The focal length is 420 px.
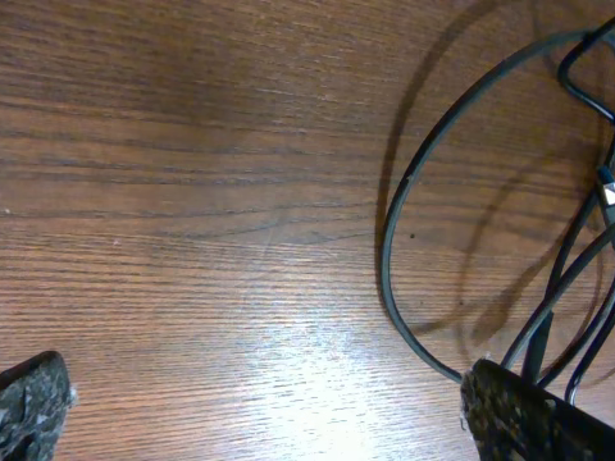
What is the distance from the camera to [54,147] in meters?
0.105

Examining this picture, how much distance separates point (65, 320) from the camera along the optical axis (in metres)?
0.118

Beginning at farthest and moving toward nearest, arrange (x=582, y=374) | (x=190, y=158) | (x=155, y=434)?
(x=582, y=374)
(x=155, y=434)
(x=190, y=158)

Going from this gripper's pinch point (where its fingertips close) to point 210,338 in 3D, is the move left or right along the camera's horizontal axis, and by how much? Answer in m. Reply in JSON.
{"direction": "left", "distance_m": 0.025}

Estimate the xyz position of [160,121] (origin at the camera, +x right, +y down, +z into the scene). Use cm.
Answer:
(-4.1, -3.1, 11.4)

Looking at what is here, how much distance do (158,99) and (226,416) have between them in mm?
113

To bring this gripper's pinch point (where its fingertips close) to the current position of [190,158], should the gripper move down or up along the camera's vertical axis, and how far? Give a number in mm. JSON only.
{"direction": "up", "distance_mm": 55}

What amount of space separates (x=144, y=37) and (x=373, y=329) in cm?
13.2

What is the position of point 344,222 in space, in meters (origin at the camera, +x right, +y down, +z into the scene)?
(0.013, -0.003, 0.150)

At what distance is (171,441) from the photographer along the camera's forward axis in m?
0.144

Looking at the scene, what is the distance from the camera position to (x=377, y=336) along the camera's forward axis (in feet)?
0.567

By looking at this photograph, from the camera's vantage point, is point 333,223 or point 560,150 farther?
point 560,150

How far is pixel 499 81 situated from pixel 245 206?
109 mm

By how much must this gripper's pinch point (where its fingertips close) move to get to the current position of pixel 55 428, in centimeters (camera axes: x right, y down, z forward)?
(-4.6, 0.9, -0.9)

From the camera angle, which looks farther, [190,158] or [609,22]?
[609,22]

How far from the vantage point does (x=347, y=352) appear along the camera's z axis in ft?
0.553

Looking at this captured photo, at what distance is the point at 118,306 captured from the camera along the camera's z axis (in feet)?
0.405

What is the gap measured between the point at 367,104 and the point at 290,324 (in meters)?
0.082

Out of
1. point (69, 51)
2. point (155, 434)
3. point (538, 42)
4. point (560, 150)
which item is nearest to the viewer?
point (69, 51)

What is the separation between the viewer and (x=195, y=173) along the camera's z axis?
122mm

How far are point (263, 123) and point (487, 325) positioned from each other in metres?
0.145

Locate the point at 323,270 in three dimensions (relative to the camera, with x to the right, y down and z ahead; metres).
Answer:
(0.006, 0.015, 0.152)

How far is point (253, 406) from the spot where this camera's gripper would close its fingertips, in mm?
71

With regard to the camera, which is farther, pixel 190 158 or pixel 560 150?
pixel 560 150

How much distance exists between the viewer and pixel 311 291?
0.500 ft

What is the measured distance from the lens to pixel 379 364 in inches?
7.00

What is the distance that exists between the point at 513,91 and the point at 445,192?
4.7 centimetres
